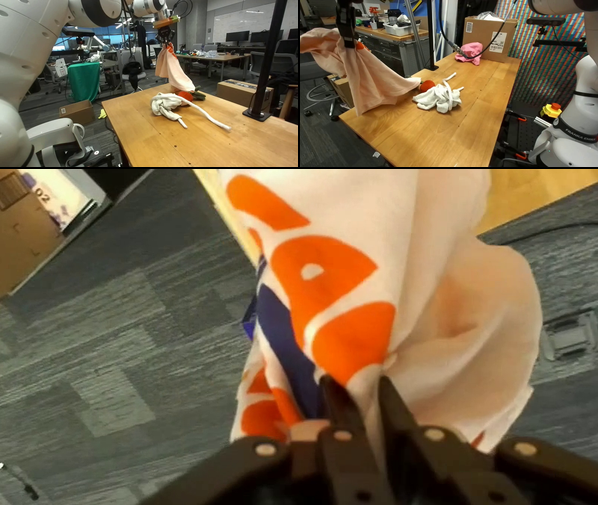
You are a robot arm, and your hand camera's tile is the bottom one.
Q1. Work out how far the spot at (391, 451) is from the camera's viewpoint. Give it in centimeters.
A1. 14.8 cm

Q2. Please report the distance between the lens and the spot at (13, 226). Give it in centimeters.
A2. 77.3 cm

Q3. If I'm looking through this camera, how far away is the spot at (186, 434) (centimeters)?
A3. 187.9 cm

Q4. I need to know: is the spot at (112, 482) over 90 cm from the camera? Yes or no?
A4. Yes

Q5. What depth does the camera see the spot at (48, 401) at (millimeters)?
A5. 1893 mm

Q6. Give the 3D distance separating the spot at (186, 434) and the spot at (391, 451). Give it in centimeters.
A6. 180.6 cm

